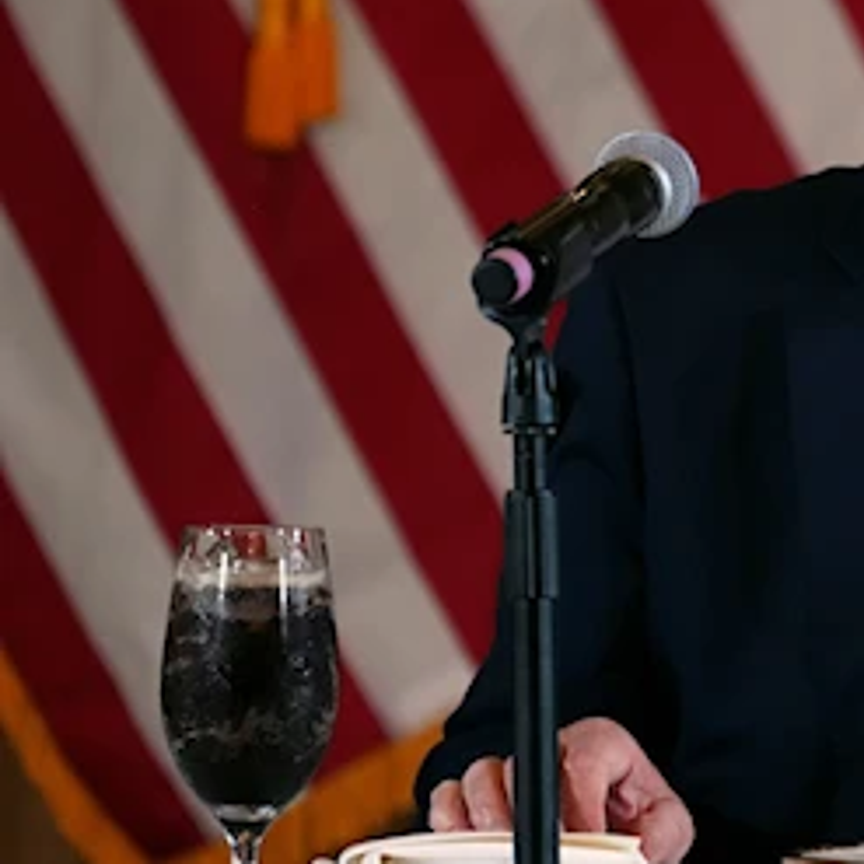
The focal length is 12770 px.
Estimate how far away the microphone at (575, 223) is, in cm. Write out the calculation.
Edge pixels: (476, 302), (692, 156)
Physical size across the line of sight ≈ 11.3 cm
Size in the image = √((692 − 476)² + (302 − 156)²) = 261 px
Distance from the camera = focal length × physical size / size in the image = 12770 × 11.3 / 261 = 552.9 cm
